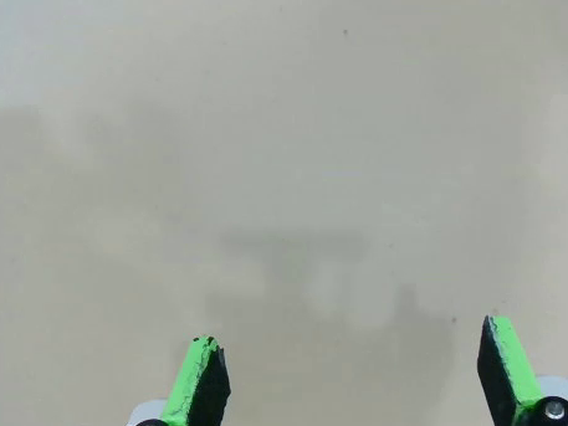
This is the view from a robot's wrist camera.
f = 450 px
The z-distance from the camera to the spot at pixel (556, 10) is 0.283m.
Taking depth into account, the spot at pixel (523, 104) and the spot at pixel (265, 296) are 0.213m apart.
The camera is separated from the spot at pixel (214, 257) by 0.250m.
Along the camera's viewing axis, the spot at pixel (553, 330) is 0.249m out.
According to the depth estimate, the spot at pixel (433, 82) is 0.268m from the camera.
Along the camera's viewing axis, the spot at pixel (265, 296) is 0.247m out.
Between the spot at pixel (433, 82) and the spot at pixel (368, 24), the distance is 0.057m.
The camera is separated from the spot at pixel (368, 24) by 0.273m.
